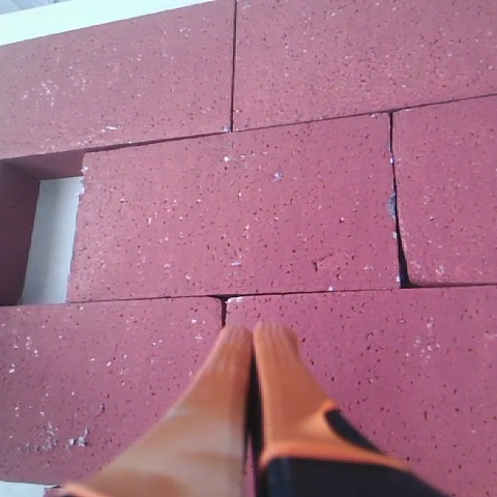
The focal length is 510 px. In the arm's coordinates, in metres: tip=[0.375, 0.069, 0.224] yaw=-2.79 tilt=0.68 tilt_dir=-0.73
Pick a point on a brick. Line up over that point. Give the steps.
Brick: at (464, 380)
Going straight down, the gripper lands at: (368, 356)
Offset right in the picture ~ 0.051 m
Offset up in the picture ~ -0.011 m
Picture right, in the arm's axes = (cos(yaw), sin(yaw)) = (cos(-2.79), sin(-2.79)) = (-0.939, -0.344)
Picture up, in the arm's axes = (-sin(yaw), cos(yaw)) = (0.344, -0.939)
Move = offset right * picture right + offset up * picture up = 0.051 * (-0.939, -0.344) + (-0.011) * (0.344, -0.939) = (-0.052, -0.007) m
Target = tip + move = (0.375, 0.069) + (-0.052, -0.007) = (0.323, 0.062) m
Distance to move = sqrt((-0.052)**2 + (-0.007)**2) = 0.052 m
Lined up before the move (within 0.02 m)? 0.052 >= 0.02, so no
